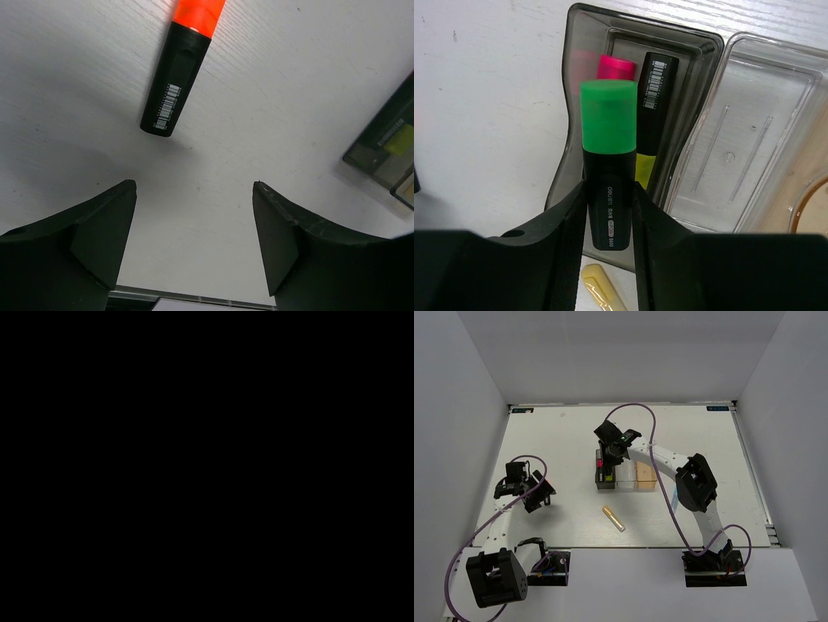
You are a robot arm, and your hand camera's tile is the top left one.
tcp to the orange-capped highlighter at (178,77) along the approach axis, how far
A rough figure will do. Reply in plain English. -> About 6 cm along the axis.
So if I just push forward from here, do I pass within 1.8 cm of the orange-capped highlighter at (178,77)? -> No
